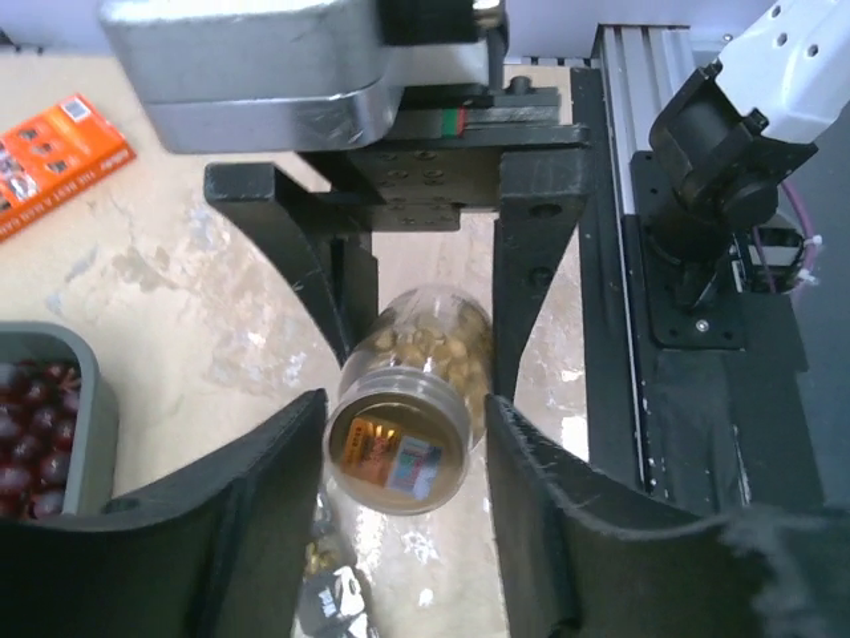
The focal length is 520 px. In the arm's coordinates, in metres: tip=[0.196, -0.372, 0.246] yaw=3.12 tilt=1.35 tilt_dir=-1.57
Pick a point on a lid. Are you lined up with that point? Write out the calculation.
Lid: at (400, 445)
Going straight down, the gripper lands at: (405, 408)
Offset right in the picture: about 0.000 m
Offset up in the picture: about -0.012 m
Picture right, in the arm's axes = (cos(yaw), sin(yaw)) = (cos(3.12), sin(3.12)) = (-1.000, 0.022)
Picture up, in the arm's axes = (-sin(yaw), cos(yaw)) = (-0.022, -1.000)
Move = offset right * picture right + offset up * picture up = 0.000 * (-1.000, 0.022) + (-0.012) * (-0.022, -1.000) = (0.000, 0.012) m
New position = tip + move = (0.196, -0.372) + (0.000, 0.012) = (0.196, -0.360) m
Length of the move = sqrt(0.000^2 + 0.012^2) = 0.012 m
Lined up (within 0.02 m)? 0.012 < 0.02, so yes
